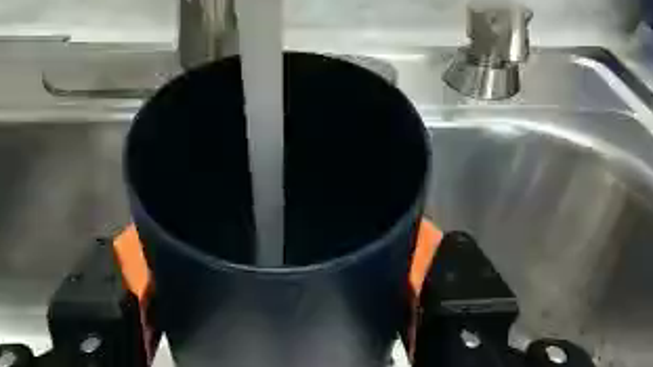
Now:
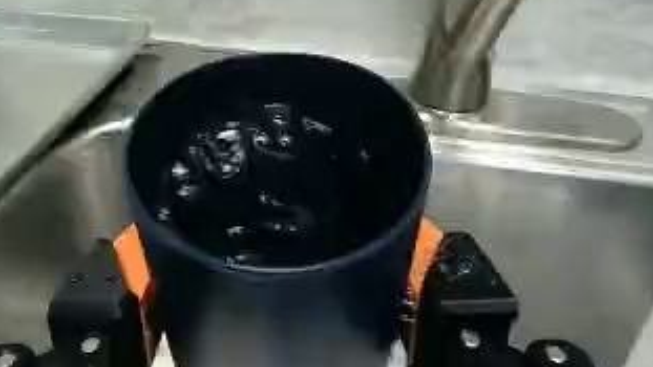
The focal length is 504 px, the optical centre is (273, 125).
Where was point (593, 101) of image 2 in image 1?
[361, 53]
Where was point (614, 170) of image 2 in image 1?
hidden
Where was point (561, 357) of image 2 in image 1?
on the gripper
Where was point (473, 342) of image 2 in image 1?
on the gripper
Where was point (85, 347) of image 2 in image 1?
on the gripper
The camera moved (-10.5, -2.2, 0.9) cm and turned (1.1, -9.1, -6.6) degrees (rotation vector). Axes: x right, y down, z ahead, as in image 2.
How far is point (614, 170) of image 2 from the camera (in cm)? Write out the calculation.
Match in image 1: hidden, so can't triangulate
Depth by eye ≈ 32.1 cm
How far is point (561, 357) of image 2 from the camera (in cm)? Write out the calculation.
Match in image 1: it moves with the camera, so can't triangulate
Depth by eye ≈ 12.0 cm
